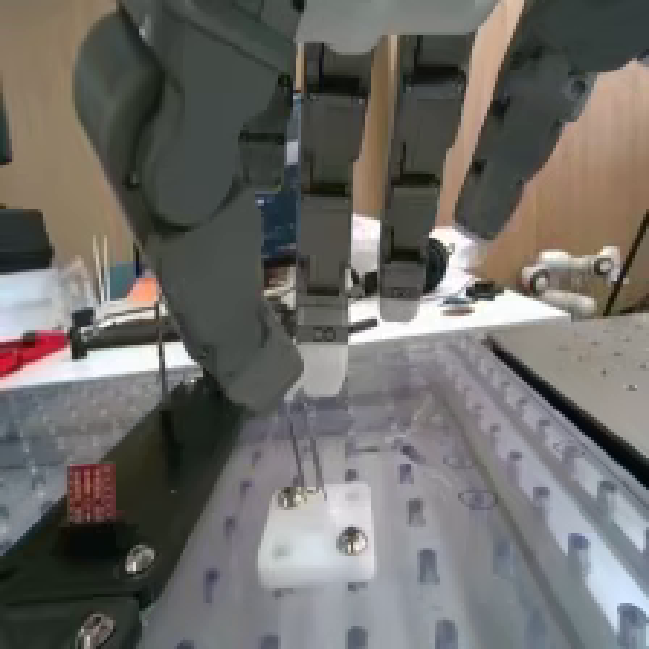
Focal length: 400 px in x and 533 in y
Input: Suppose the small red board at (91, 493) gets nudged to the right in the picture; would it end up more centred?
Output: yes
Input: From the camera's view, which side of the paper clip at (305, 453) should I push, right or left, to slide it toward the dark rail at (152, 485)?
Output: right
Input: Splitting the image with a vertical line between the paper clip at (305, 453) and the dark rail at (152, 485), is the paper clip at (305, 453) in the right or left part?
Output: right
